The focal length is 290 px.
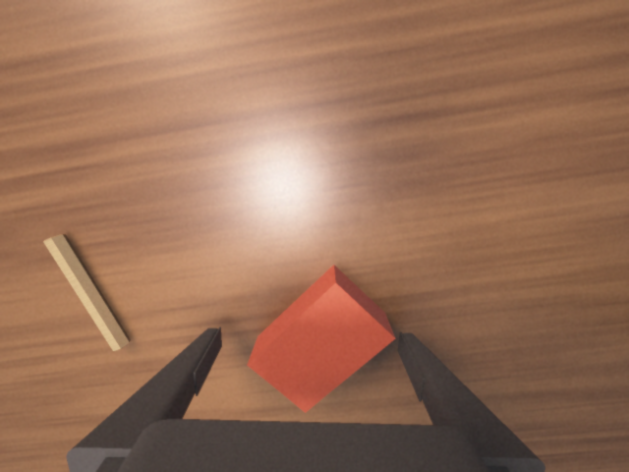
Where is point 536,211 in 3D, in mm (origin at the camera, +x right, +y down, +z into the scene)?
(109, -12, 143)

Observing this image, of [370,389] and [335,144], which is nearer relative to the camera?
[335,144]

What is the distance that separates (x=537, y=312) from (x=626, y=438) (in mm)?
106

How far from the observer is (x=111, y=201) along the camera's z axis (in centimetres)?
14.9

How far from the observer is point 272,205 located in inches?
5.78

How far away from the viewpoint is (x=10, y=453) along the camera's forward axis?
0.637ft

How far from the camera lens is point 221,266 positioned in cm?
15.6

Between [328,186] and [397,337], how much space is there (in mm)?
92

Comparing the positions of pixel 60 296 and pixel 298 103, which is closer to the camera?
pixel 298 103

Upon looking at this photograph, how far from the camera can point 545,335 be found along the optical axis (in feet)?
0.524

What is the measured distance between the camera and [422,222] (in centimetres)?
14.7

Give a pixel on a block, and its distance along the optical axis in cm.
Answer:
(320, 339), 13.8 cm

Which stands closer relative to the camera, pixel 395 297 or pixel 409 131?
pixel 409 131

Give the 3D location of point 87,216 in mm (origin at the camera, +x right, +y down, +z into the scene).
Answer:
(-117, -10, 152)

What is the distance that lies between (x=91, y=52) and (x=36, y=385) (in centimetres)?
19.4

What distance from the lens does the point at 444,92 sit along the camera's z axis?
0.432 ft

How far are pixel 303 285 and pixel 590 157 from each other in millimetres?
150

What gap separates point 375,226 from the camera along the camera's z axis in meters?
0.148
